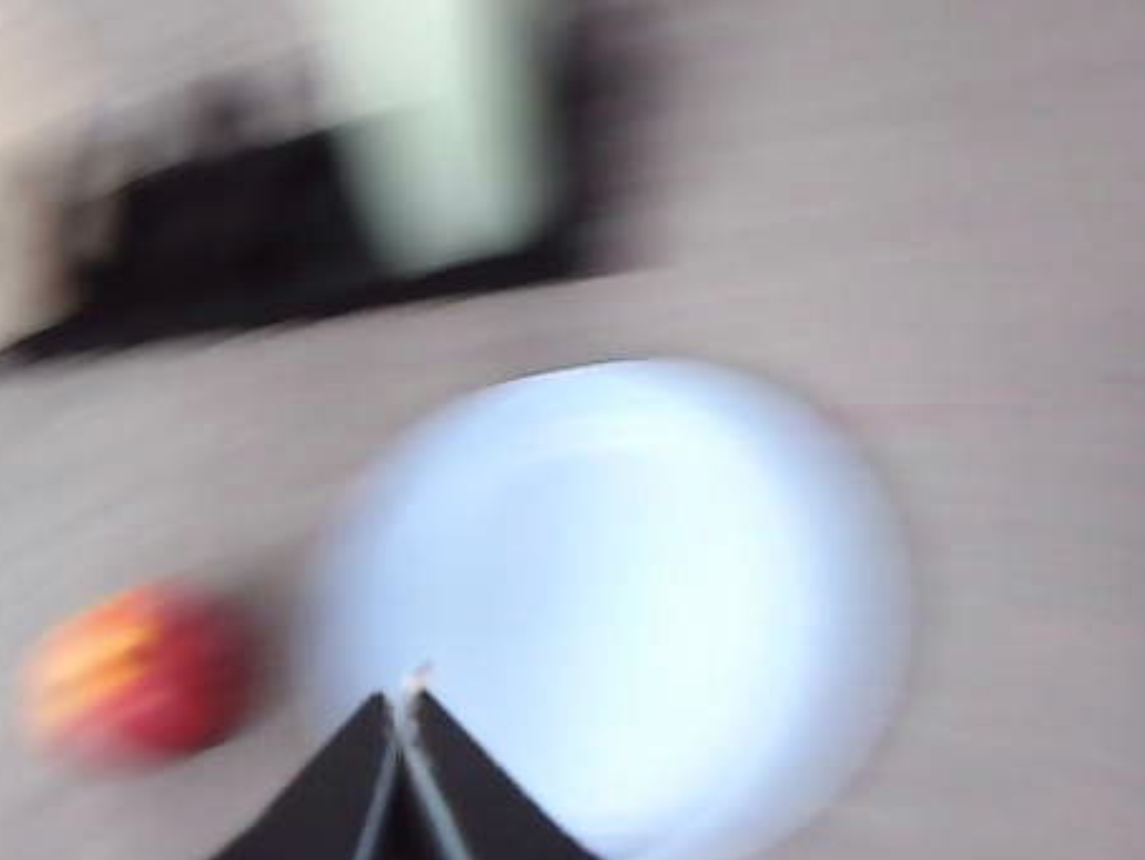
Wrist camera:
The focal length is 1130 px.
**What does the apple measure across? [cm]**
7 centimetres

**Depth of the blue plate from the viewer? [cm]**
43 centimetres

